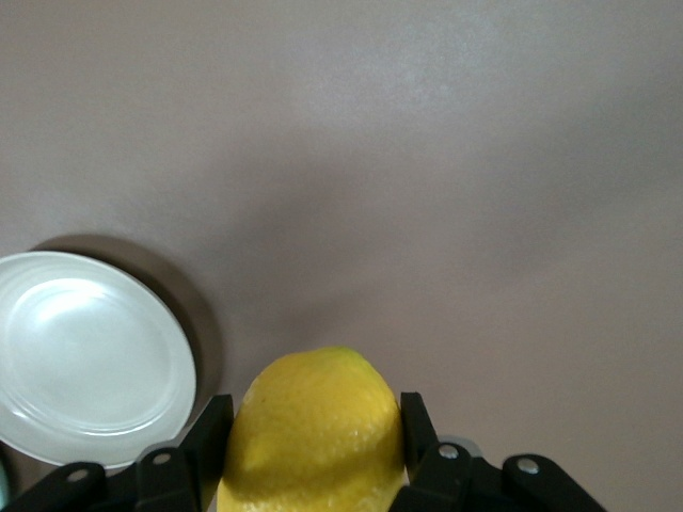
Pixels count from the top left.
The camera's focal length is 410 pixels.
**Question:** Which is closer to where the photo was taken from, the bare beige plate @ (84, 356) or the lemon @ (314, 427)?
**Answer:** the lemon

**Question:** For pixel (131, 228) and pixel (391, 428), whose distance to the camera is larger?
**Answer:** pixel (131, 228)

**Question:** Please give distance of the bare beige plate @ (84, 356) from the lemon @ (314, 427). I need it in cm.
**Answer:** 30.2 cm

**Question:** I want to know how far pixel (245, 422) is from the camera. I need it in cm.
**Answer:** 13.5 cm

